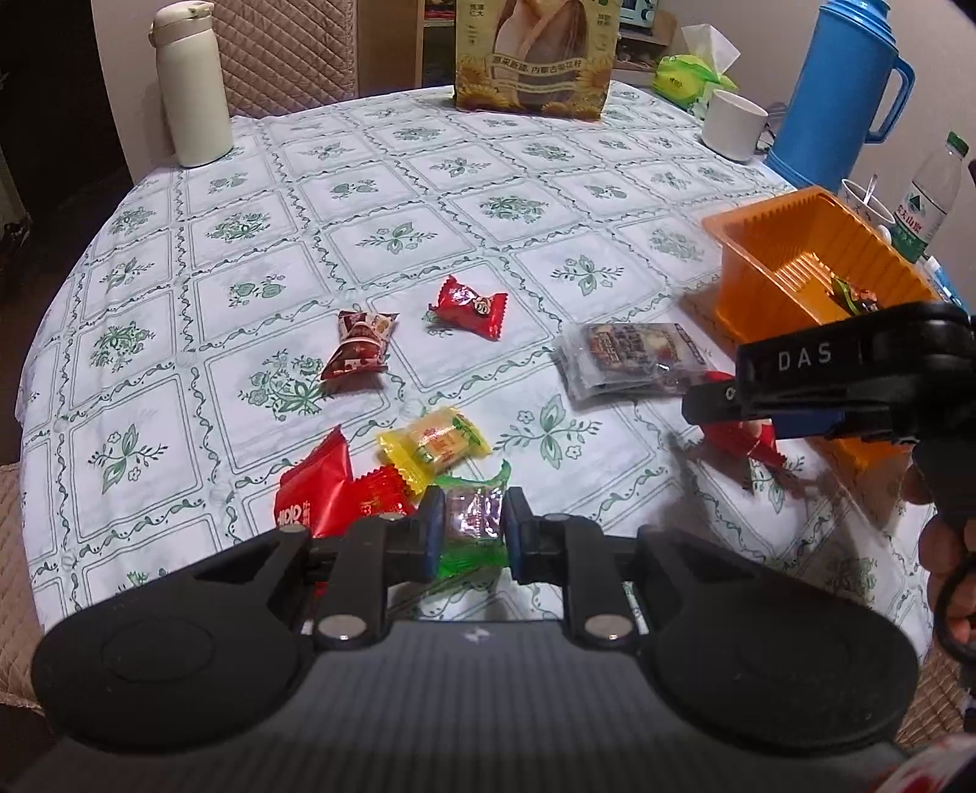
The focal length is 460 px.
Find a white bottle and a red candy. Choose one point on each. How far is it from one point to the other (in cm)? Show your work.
White bottle: pixel (192, 80), depth ≈ 29.9 cm
Red candy: pixel (470, 304), depth ≈ 24.1 cm
Offset across the image ≈ 37.0 cm
Depth offset = 29.9 − 24.1 = 5.8 cm
Total distance = √(offset across the image² + depth offset²) = √(37.0² + 5.8²) = 37.5 cm
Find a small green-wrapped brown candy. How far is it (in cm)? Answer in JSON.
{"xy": [473, 516], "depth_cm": 13.5}
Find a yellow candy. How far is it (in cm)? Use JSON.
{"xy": [433, 440], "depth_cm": 19.2}
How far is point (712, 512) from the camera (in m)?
0.193
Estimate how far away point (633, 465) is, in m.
0.206
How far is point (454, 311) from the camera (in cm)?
24.3
